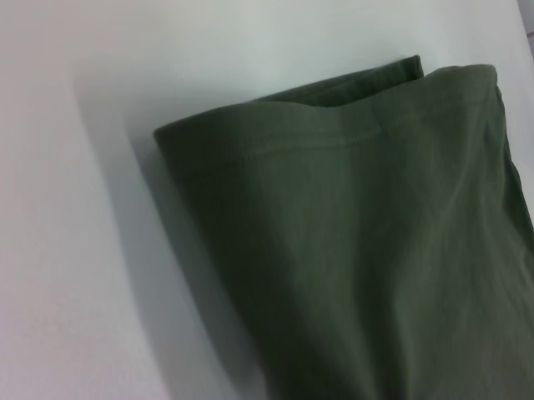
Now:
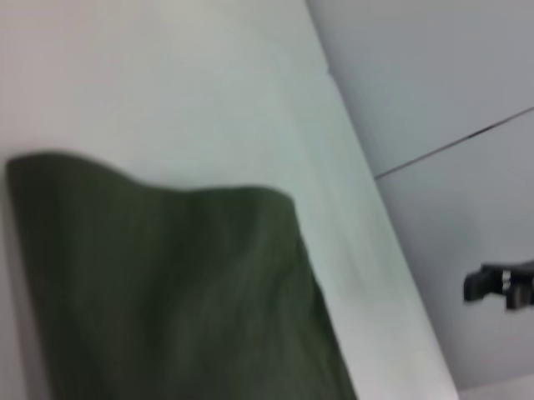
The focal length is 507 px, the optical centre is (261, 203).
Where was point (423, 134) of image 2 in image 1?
out of view
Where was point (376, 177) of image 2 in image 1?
[530, 35]
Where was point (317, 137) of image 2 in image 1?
out of view
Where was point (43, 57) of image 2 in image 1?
out of view
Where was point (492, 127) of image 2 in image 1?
out of view
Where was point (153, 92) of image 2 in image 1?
out of view
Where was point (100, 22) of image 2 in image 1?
out of view
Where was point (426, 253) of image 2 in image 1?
out of view
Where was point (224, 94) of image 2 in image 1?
out of view
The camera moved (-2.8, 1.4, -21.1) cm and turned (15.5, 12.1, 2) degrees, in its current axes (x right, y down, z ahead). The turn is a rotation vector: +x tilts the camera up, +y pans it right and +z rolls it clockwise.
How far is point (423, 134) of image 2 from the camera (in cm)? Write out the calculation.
Match in image 1: out of view, so can't triangulate
Depth by eye ≈ 87.2 cm
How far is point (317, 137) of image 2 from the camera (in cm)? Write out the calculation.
Match in image 1: out of view, so can't triangulate
Depth by eye ≈ 70.9 cm
